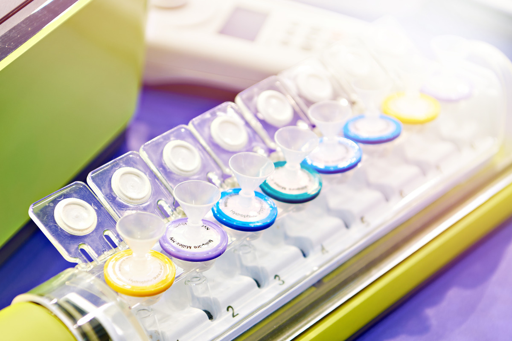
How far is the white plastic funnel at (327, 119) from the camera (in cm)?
71.5
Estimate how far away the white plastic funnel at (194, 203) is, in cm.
63.9
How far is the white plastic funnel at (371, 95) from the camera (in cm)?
73.9
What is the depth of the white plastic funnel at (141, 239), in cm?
61.6
